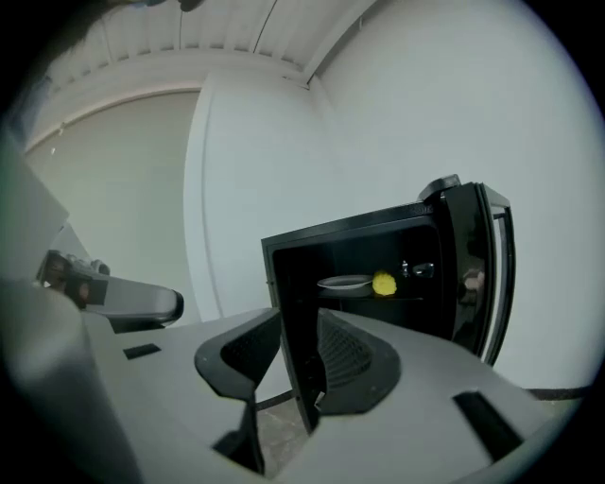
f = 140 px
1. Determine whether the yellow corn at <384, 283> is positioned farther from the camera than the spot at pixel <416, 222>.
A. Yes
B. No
A
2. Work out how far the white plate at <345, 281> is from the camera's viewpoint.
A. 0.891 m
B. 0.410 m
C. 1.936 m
B
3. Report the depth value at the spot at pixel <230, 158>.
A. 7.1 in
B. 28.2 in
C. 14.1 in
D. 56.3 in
B
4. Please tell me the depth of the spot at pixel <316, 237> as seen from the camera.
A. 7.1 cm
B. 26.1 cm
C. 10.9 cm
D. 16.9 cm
B
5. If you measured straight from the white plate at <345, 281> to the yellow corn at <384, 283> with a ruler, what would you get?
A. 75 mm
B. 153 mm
B
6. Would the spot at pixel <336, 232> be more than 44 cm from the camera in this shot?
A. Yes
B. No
B
